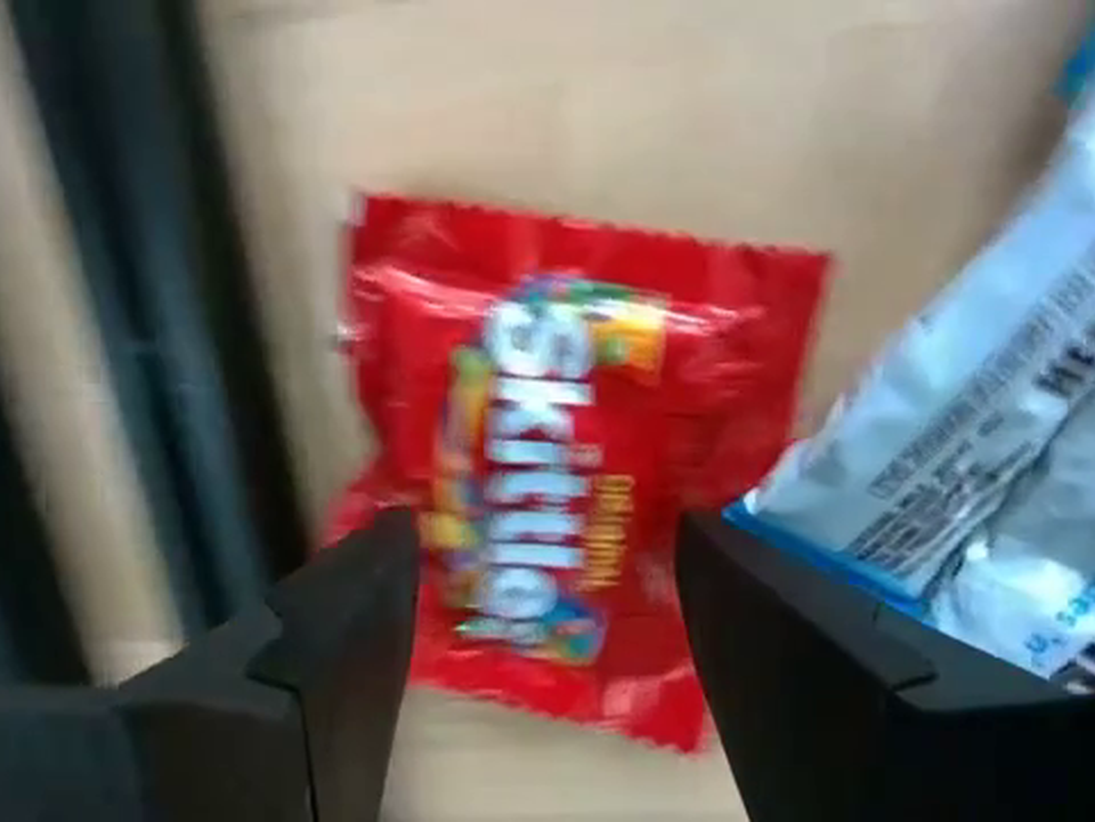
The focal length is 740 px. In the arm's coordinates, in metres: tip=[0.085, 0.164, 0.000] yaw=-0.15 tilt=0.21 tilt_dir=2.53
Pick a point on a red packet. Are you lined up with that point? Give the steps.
Red packet: pixel (566, 537)
Spot straight below the gripper: (558, 540)
Offset right in the image ≈ 0.001 m
Offset up in the image ≈ 0.001 m
Image right, in the arm's axes = (cos(yaw), sin(yaw)) = (cos(-0.15), sin(-0.15)) = (0.989, -0.149)
Image up, in the arm's axes = (-sin(yaw), cos(yaw)) = (0.149, 0.989)
Move = offset right · image right + offset up · image up = 0.001 · (0.989, -0.149) + 0.001 · (0.149, 0.989) = (0.001, 0.001) m
Target = tip + move = (0.085, 0.164) + (0.001, 0.001) = (0.086, 0.165) m
Distance to move = √(0.001² + 0.001²) = 0.001 m
Lined up (within 0.02 m)? 0.001 < 0.02, so yes
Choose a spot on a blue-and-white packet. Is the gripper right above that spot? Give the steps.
Blue-and-white packet: pixel (1025, 455)
Spot straight below the gripper: (558, 540)
Offset right in the image ≈ 0.061 m
Offset up in the image ≈ 0.017 m
Image right, in the arm's axes = (cos(yaw), sin(yaw)) = (cos(-0.15), sin(-0.15)) = (0.989, -0.149)
Image up, in the arm's axes = (-sin(yaw), cos(yaw)) = (0.149, 0.989)
Move = offset right · image right + offset up · image up = 0.061 · (0.989, -0.149) + 0.017 · (0.149, 0.989) = (0.063, 0.008) m
Target = tip + move = (0.085, 0.164) + (0.063, 0.008) = (0.148, 0.172) m
Distance to move = √(0.063² + 0.008²) = 0.064 m
Lined up (within 0.02 m)? 0.064 ≥ 0.02, so no
